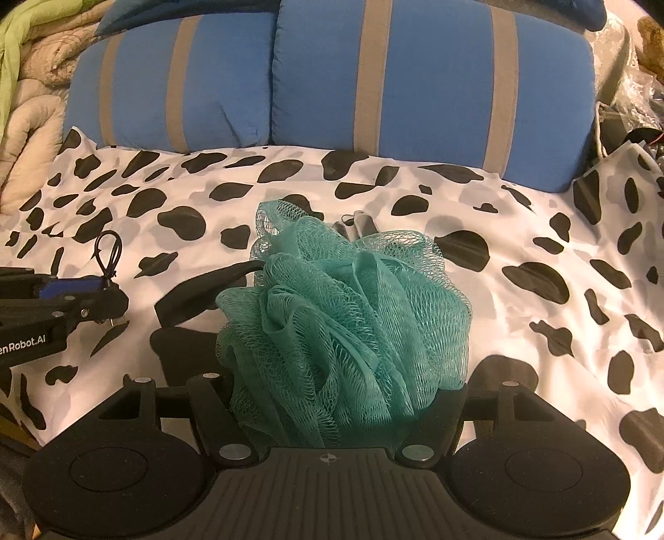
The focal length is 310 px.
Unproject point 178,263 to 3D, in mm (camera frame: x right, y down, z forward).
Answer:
(-174, -29, 333)

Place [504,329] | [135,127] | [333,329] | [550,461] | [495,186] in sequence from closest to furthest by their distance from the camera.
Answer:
[550,461] → [333,329] → [504,329] → [495,186] → [135,127]

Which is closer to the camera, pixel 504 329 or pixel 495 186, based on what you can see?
pixel 504 329

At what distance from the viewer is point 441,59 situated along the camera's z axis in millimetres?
362

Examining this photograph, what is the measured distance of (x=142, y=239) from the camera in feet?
1.20

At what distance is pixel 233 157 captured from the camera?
20.68 inches

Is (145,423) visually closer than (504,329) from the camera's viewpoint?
Yes

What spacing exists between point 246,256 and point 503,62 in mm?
486

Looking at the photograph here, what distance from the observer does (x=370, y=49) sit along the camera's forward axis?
38.5cm

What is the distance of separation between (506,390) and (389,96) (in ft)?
1.58

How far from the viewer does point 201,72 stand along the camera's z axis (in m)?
0.45

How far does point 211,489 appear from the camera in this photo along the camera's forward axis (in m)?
0.05

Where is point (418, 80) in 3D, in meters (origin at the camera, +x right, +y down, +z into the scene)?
(0.141, -0.324, 0.392)

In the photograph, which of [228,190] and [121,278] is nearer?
[121,278]

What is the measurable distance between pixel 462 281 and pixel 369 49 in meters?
0.39

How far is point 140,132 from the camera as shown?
53.0cm

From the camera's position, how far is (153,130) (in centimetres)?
52.7

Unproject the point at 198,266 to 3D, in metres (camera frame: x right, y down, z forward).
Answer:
(-0.147, -0.025, 0.332)

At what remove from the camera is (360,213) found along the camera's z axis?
352 mm

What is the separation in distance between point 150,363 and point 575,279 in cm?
45.8

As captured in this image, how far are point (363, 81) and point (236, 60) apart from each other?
9.80 inches

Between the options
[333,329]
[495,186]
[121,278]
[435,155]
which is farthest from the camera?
[435,155]

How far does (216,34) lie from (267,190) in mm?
368
